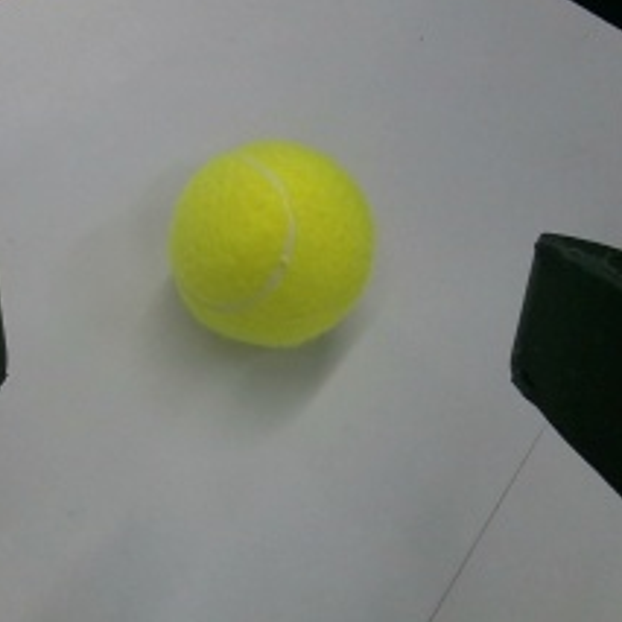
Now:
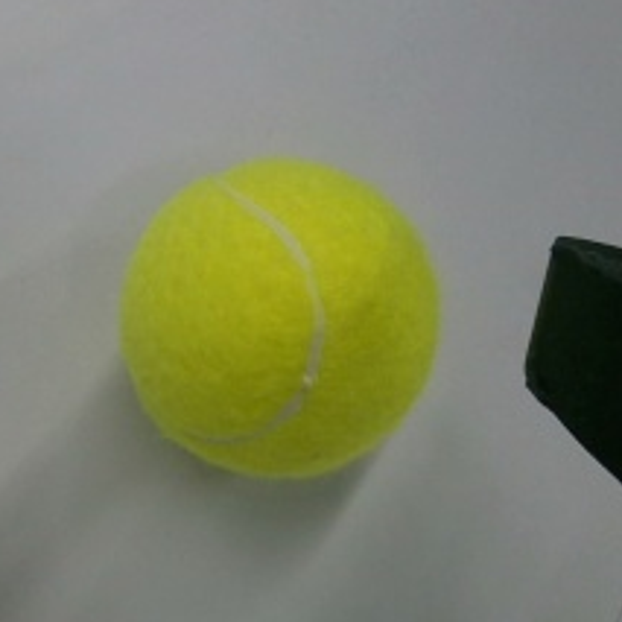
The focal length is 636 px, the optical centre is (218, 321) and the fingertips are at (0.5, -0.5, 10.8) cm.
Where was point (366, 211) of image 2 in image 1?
[321, 164]
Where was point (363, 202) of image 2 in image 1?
[320, 161]
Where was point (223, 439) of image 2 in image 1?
[234, 305]
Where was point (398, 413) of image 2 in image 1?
[348, 290]
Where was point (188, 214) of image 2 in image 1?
[213, 169]
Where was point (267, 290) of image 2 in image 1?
[261, 205]
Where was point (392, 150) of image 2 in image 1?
[359, 156]
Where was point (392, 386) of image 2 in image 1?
[340, 268]
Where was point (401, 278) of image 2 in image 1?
[342, 202]
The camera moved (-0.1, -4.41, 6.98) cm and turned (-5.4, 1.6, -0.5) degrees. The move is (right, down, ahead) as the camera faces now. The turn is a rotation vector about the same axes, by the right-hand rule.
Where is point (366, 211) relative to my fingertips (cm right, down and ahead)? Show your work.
Match in image 1: (321, 164)
Lens distortion: small
With the camera's turn undone = (321, 164) rotated by (5.4, -1.6, 0.5) degrees = (307, 100)
Parallax in y = 100 − 211 = -111 px
Pixels from centre = 100 − 321 = -221 px
Depth = (focal length × move down − pixels from centre × move ahead) / parallax = (636 × (-4.41) − (-221) × 6.98) / (-111) = (-2804.76 − (-1542.58)) / (-111) = -1262.18 / (-111) = 11.4 cm
Right of the camera = (x − centre x) × depth / focal length = (366 − 218) × 11.4 / 636 = 2.7 cm
Down from the camera = (y − centre y) × depth / focal length = (211 − 321) × 11.4 / 636 = -2.0 cm
Offset = (right, down, depth) − fingertips = (2.7, -2.0, 11.4) − (0.5, -0.5, 10.8) = (2.2, -1.5, 0.6) cm
Would the fingertips close on that exact spot? maybe
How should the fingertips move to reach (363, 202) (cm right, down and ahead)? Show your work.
Match in image 1: (320, 161)
Lens distortion: small
With the camera's turn undone = (320, 161) rotated by (5.4, -1.6, 0.5) degrees = (306, 97)
Parallax in y = 97 − 202 = -105 px
Pixels from centre = 97 − 321 = -224 px
Depth = (focal length × move down − pixels from centre × move ahead) / parallax = (636 × (-4.41) − (-224) × 6.98) / (-105) = (-2804.76 − (-1563.52)) / (-105) = -1241.24 / (-105) = 11.8 cm
Right of the camera = (x − centre x) × depth / focal length = (363 − 218) × 11.8 / 636 = 2.7 cm
Down from the camera = (y − centre y) × depth / focal length = (202 − 321) × 11.8 / 636 = -2.2 cm
Offset = (right, down, depth) − fingertips = (2.7, -2.2, 11.8) − (0.5, -0.5, 10.8) = (2.2, -1.7, 1.0) cm
Would the fingertips close on that exact spot? no
